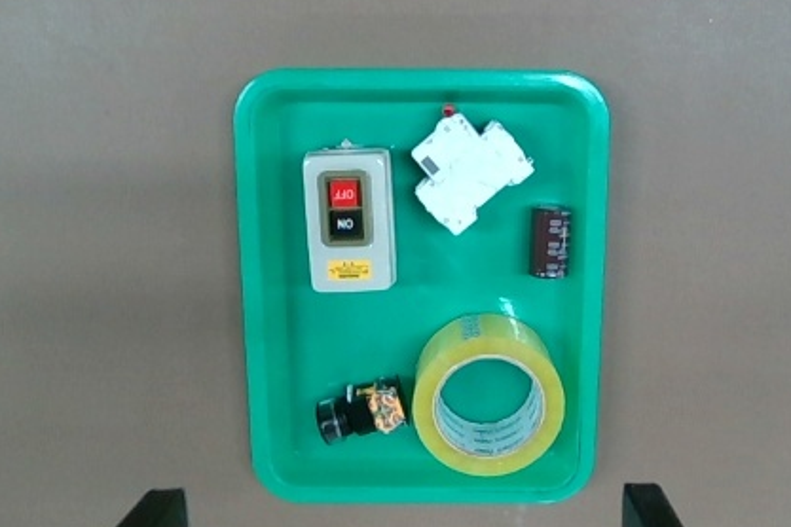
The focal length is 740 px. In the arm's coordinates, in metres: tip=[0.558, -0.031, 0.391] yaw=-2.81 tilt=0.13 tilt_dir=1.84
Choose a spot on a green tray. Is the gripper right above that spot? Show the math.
Green tray: at (312, 342)
Spot straight below the gripper: (444, 201)
Offset right in the picture ~ -0.107 m
Offset up in the picture ~ -0.114 m
Picture right, in the arm's axes = (cos(yaw), sin(yaw)) = (cos(-2.81), sin(-2.81)) = (-0.946, -0.326)
Picture up, in the arm's axes = (-sin(yaw), cos(yaw)) = (0.326, -0.946)
Move = offset right * picture right + offset up * picture up = -0.107 * (-0.946, -0.326) + (-0.114) * (0.326, -0.946) = (0.064, 0.143) m
New position = tip + move = (0.558, -0.031) + (0.064, 0.143) = (0.622, 0.112) m
Length of the move = sqrt(0.064**2 + 0.143**2) = 0.157 m
Lined up (within 0.02 m)? 0.157 >= 0.02, so no
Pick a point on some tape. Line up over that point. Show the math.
Tape: at (480, 450)
Spot straight below the gripper: (444, 201)
Offset right in the picture ~ 0.023 m
Offset up in the picture ~ -0.186 m
Picture right, in the arm's axes = (cos(yaw), sin(yaw)) = (cos(-2.81), sin(-2.81)) = (-0.946, -0.326)
Picture up, in the arm's axes = (-sin(yaw), cos(yaw)) = (0.326, -0.946)
Move = offset right * picture right + offset up * picture up = 0.023 * (-0.946, -0.326) + (-0.186) * (0.326, -0.946) = (-0.082, 0.168) m
New position = tip + move = (0.558, -0.031) + (-0.082, 0.168) = (0.476, 0.137) m
Length of the move = sqrt((-0.082)**2 + 0.168**2) = 0.187 m
Lined up to begin with (within 0.02 m)? 0.187 >= 0.02, so no
